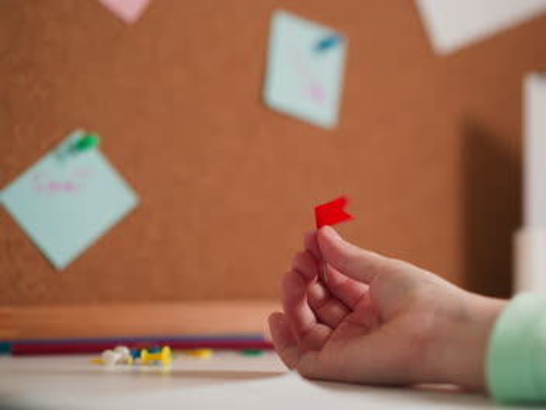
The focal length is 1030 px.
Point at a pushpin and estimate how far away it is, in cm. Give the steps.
Pixel: (331, 219)
Edges: (323, 280), (335, 199)
Span in pixels = √((335 − 323)² + (280 − 199)²) = 82 px
True span ≈ 3.7 cm
Depth = focal length × true span ÷ span in pixels = 1030 × 3.7 ÷ 82 = 46.5 cm
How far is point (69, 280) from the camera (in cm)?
59.7
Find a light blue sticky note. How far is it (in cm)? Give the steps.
Pixel: (304, 69)
Edges: (293, 14), (317, 125)
Span in pixels = √((317 − 293)² + (125 − 14)²) = 114 px
True span ≈ 8.0 cm
Depth = focal length × true span ÷ span in pixels = 1030 × 8.0 ÷ 114 = 72.3 cm
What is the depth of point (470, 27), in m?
0.876
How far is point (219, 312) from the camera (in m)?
0.658
